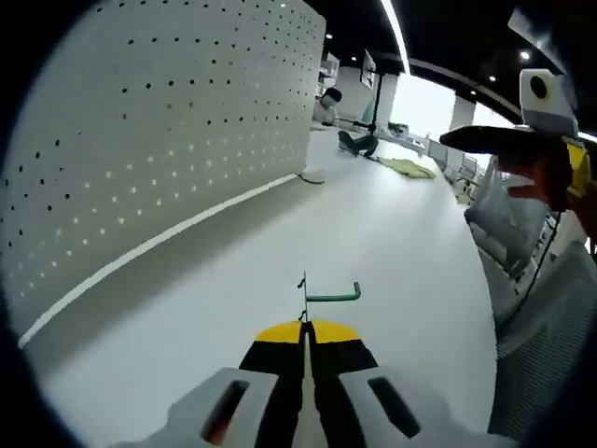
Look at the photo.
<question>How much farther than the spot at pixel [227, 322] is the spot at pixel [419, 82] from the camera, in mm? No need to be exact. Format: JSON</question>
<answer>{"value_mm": 3325}</answer>
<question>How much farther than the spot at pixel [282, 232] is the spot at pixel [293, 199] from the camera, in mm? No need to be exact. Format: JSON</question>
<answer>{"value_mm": 81}</answer>
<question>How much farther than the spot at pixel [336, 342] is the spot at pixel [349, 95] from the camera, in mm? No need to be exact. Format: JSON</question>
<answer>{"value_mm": 4152}</answer>
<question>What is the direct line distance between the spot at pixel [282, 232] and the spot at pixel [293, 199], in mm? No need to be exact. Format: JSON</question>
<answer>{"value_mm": 98}</answer>
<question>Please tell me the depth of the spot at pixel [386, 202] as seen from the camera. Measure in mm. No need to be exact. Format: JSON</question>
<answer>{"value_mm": 377}</answer>
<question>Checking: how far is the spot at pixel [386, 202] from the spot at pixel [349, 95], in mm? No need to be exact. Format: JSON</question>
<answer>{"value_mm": 5255}</answer>
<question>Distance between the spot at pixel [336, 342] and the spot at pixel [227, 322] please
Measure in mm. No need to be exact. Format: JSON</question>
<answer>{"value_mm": 103}</answer>
